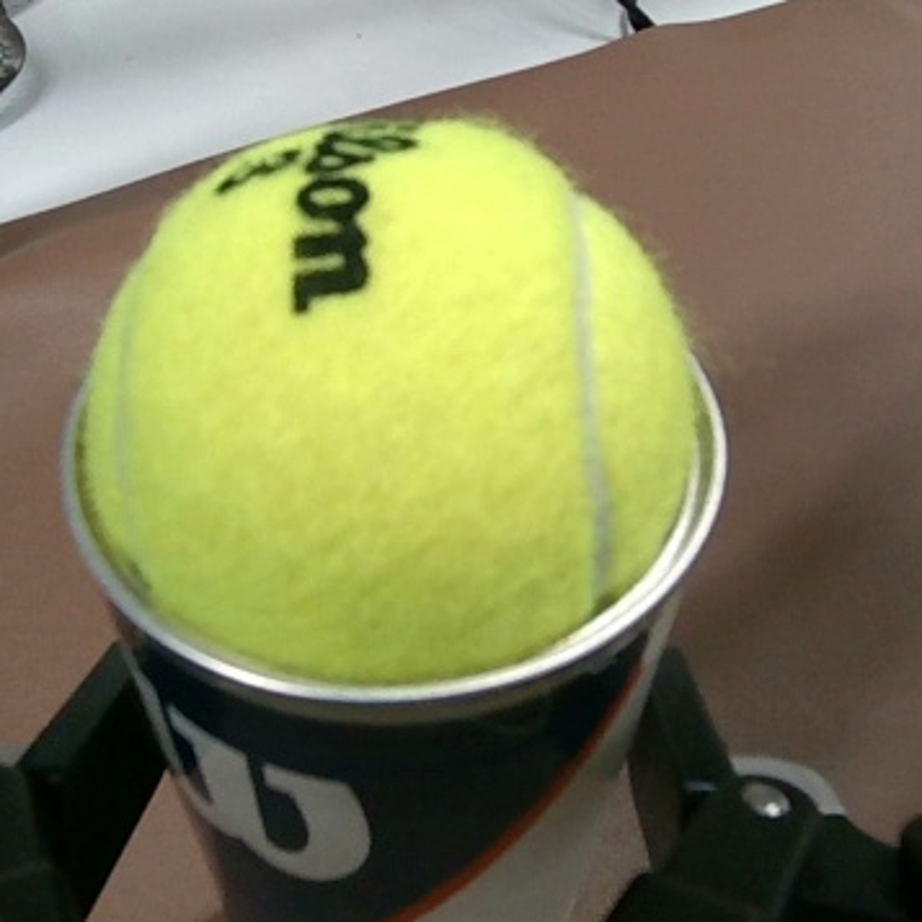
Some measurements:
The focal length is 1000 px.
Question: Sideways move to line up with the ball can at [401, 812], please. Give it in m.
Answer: right by 0.004

